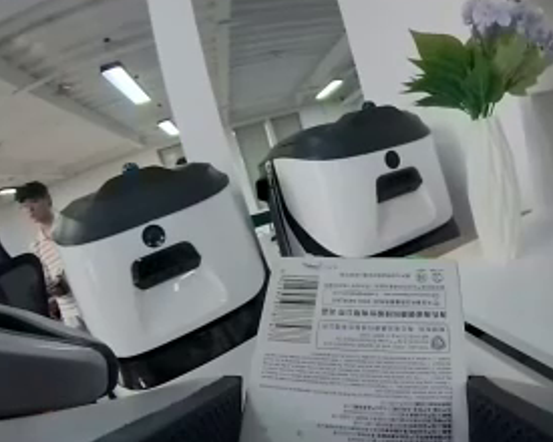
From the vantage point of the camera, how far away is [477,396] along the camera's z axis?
6.1cm

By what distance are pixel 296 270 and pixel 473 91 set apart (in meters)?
0.365

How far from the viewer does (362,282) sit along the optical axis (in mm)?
92

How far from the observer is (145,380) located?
723 millimetres

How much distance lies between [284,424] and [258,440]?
0.41 inches

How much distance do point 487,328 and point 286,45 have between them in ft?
12.434

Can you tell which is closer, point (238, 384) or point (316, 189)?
point (238, 384)

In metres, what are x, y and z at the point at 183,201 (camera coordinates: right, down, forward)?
(-0.229, -0.047, 0.772)

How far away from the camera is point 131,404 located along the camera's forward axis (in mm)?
67

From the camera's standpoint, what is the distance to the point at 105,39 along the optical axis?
2.347 m

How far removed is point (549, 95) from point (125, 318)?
3.464 ft

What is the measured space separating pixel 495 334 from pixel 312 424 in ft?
0.952

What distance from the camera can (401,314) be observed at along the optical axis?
0.083 m

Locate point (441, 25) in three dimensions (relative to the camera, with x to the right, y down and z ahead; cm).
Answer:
(49.8, -65.6, 79.4)

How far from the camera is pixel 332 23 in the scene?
9.850ft

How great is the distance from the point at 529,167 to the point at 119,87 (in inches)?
127.96

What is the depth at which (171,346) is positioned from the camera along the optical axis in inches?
29.25

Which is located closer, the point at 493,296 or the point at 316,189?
the point at 493,296

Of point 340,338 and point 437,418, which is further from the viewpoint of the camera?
point 340,338

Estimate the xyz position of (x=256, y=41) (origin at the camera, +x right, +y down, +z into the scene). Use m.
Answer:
(-0.291, -1.937, 3.115)

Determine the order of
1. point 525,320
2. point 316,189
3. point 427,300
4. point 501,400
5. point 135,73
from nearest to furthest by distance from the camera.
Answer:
point 501,400
point 427,300
point 525,320
point 316,189
point 135,73

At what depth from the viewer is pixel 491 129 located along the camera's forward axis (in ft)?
1.049

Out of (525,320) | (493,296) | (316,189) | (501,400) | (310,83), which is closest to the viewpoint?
(501,400)
